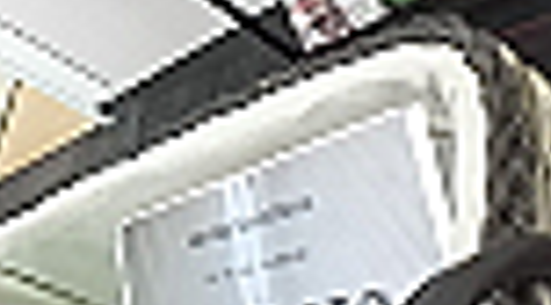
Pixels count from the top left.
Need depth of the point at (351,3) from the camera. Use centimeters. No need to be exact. 120 centimeters.
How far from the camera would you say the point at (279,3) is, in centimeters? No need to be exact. 173 centimeters.
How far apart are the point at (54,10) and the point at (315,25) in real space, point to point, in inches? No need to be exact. 37 inches.
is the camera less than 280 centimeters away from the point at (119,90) Yes.
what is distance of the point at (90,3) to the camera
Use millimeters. 1797 millimeters.
